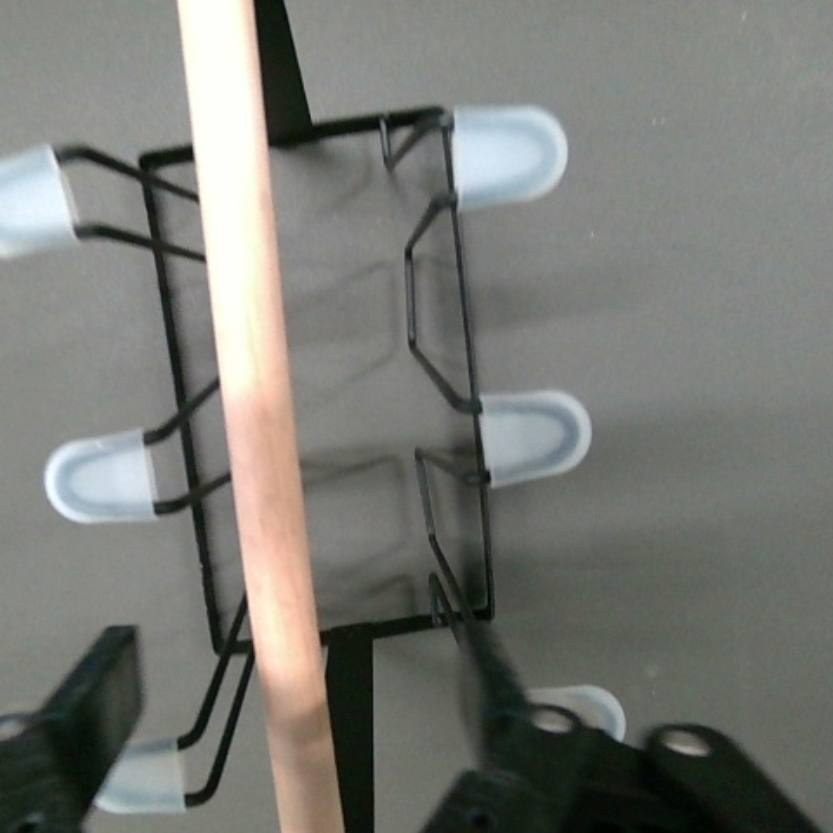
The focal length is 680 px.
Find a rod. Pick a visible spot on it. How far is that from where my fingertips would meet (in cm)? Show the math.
Where the fingertips would meet: pixel (301, 678), depth ≈ 16.4 cm
Rod: pixel (262, 346), depth ≈ 12.4 cm
Forward = object depth − fingertip depth = 12.4 − 16.4 = -4.0 cm
Right of the fingertips ≈ -0.5 cm
Down from the fingertips ≈ -7.7 cm
Distance = √(forward² + right² + down²) = √((-4.0)² + (-0.5)² + (-7.7)²) = 8.7 cm
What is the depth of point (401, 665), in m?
0.33
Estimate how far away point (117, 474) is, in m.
0.15
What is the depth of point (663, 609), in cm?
31.8
